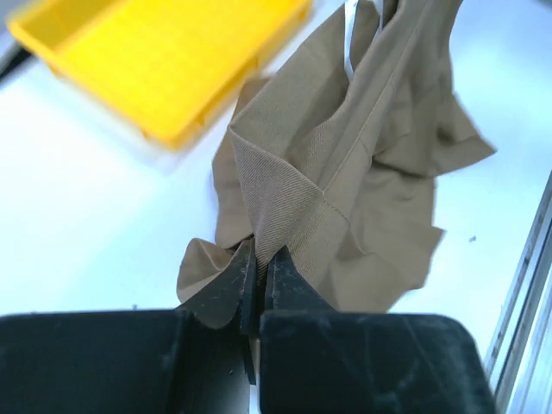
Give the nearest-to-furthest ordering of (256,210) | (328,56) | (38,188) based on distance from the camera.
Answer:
(256,210) → (328,56) → (38,188)

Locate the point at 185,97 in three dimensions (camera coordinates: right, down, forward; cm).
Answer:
(-13.0, -16.0, 46.8)

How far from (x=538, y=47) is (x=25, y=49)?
83.6 centimetres

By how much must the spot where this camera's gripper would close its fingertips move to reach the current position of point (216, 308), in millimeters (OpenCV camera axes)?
(-8, 6, -72)

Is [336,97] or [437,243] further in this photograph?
[437,243]

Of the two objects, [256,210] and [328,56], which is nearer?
[256,210]

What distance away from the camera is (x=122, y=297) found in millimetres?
375

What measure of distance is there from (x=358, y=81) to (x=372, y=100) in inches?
0.65

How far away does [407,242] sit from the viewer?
1.456 feet

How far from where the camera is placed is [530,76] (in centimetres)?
58.0

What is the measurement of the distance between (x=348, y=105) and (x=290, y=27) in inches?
15.92

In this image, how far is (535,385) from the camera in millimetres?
408

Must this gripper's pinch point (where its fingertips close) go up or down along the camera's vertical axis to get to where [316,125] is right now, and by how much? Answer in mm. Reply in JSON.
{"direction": "up", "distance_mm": 63}

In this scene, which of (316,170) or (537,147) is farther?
(537,147)

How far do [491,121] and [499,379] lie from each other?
37.9cm

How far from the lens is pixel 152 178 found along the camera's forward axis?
1.391 ft

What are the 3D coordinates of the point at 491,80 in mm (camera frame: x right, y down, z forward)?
(359, -221, 563)

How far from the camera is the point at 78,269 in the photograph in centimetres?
37.8

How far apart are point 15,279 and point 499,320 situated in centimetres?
58.1

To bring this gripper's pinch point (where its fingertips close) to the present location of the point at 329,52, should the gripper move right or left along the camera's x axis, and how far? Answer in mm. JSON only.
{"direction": "right", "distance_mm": 33}

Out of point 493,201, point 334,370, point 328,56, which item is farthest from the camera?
point 493,201

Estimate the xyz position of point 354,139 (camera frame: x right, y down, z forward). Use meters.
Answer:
(0.043, -0.041, 0.190)

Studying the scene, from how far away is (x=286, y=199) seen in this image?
0.426 ft

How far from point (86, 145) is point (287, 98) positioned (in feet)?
1.155

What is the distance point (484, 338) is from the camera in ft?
1.373

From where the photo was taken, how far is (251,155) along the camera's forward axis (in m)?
0.142

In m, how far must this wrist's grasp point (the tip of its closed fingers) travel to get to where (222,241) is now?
0.250
